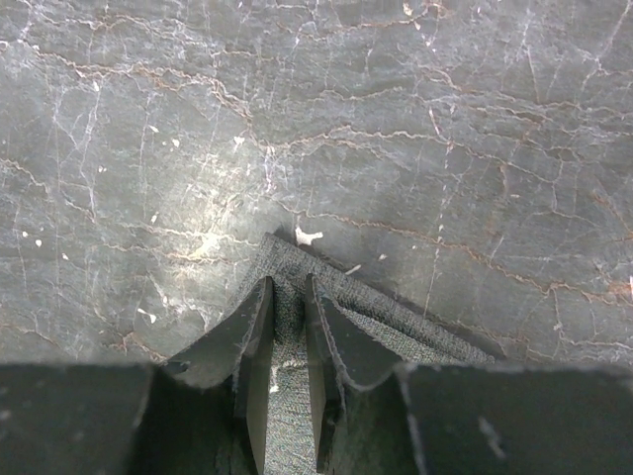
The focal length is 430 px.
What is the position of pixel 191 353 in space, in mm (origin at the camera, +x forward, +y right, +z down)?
(83, -25, 23)

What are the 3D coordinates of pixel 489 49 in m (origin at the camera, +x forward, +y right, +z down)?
(0.157, 0.062, -0.068)

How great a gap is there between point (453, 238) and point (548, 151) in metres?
0.046

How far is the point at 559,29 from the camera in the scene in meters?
0.155

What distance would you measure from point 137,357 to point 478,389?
0.181 m

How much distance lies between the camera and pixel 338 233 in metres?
0.170

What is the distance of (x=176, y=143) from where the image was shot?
0.559ft

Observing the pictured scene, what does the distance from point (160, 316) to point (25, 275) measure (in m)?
0.065

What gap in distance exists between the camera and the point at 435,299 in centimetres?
17.0

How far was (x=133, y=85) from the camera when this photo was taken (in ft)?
0.553

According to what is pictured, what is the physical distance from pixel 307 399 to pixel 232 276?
0.194ft

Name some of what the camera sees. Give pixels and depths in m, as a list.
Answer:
- napkin (377, 320): 0.170 m

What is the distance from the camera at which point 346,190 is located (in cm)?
16.7

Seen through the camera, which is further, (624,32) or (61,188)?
(61,188)

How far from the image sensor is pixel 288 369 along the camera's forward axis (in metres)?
0.175

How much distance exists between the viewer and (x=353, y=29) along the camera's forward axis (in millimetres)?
160
